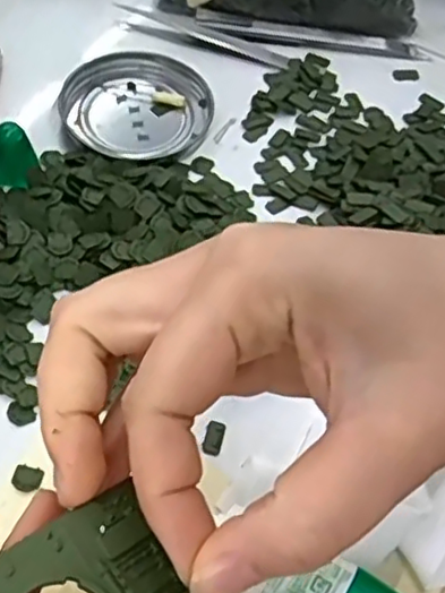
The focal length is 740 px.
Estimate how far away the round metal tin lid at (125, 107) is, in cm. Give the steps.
Edges: (56, 106), (213, 106)
Real span ≈ 8.4 cm
Apparent span = 213 - 56 = 157 px
Depth = focal length * real span / apparent span = 740 * 8.4 / 157 = 39.6 cm
